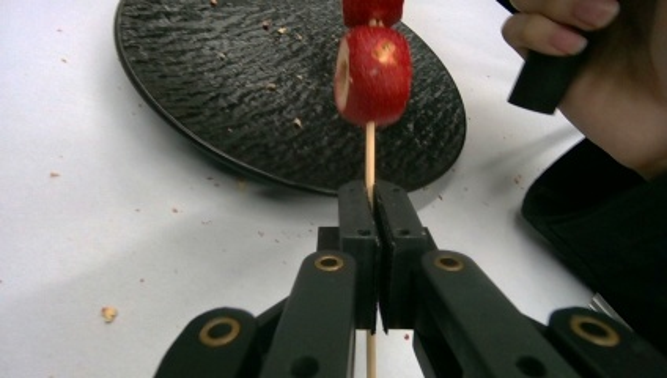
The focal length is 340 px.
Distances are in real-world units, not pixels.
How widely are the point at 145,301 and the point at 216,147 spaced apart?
6.3cm

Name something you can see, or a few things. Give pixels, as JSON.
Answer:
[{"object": "thin wooden skewer", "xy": [370, 158]}]

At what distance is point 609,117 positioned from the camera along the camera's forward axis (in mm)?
158

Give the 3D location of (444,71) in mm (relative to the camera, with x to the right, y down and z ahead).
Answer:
(81, -87, 251)

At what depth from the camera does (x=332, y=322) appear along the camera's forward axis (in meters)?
0.056

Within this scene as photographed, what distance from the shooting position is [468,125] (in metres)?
0.263

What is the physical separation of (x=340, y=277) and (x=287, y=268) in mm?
82

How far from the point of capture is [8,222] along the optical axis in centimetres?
11.9

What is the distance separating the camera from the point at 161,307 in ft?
0.395

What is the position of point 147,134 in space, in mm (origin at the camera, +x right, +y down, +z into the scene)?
(-87, -25, 158)

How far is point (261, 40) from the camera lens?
0.706ft

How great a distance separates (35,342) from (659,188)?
243 millimetres

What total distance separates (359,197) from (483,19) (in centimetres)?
42.0

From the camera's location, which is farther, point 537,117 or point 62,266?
point 537,117

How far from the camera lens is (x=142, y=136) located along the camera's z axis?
15.7cm

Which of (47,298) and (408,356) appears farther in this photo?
(408,356)

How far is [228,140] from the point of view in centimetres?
14.8

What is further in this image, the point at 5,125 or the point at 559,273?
the point at 559,273
